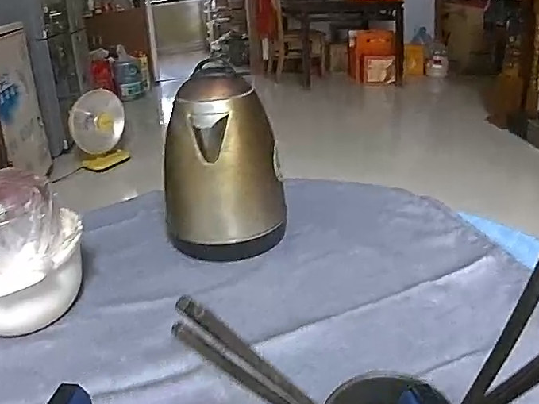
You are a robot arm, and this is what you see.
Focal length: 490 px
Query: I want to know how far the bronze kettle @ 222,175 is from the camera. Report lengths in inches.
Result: 21.3
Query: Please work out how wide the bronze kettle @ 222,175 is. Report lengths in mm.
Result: 134
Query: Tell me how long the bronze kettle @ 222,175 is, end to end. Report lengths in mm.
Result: 238
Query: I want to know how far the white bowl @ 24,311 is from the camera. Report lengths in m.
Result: 0.472
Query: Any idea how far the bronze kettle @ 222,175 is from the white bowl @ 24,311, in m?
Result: 0.263
